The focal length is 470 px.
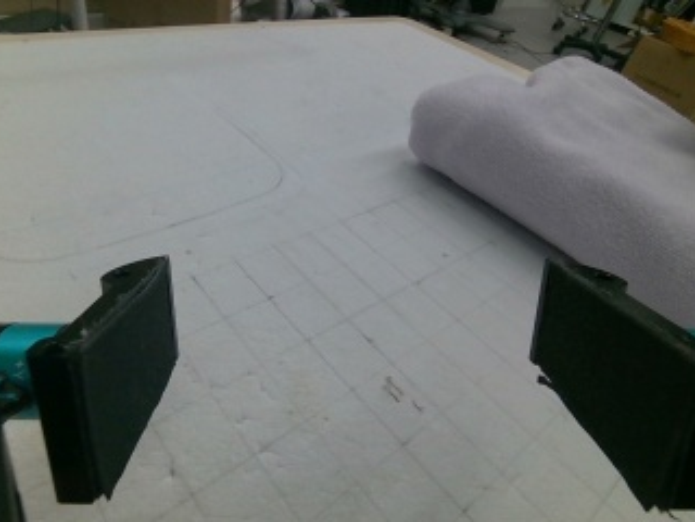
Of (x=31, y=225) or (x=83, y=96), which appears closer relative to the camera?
(x=31, y=225)

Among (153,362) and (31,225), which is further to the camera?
(31,225)

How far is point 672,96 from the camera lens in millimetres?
2343

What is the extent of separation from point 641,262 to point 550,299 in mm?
140

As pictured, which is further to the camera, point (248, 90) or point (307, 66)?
point (307, 66)

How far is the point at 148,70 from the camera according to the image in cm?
31.0

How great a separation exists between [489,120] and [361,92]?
140 millimetres

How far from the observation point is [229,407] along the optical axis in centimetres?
14.1

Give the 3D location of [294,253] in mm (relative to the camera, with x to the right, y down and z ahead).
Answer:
(-23, -3, 202)

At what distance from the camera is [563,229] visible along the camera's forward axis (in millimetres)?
230

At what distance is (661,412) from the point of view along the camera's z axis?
70 millimetres

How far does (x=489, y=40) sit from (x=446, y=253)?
136.35 inches

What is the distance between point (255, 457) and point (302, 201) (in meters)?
0.132

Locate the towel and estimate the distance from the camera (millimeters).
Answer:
(607, 185), 217 millimeters

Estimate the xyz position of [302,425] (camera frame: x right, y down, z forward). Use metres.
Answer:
(-0.014, 0.050, 0.143)

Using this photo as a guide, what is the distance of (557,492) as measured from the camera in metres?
0.146

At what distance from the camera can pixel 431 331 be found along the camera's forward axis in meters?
0.185

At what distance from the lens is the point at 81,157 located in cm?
22.0
